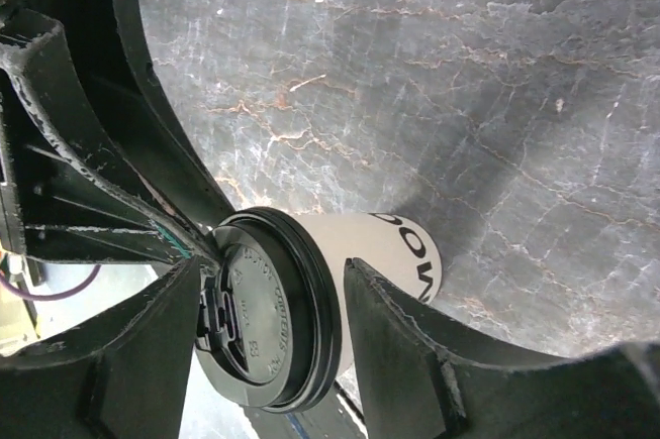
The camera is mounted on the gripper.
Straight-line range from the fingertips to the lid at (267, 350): 0.043 m.
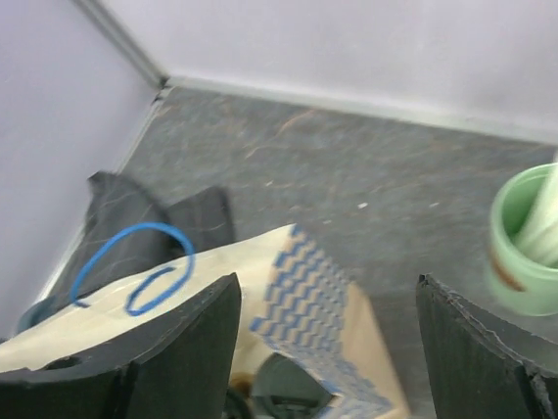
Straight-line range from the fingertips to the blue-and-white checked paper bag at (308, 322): 0.172 m.
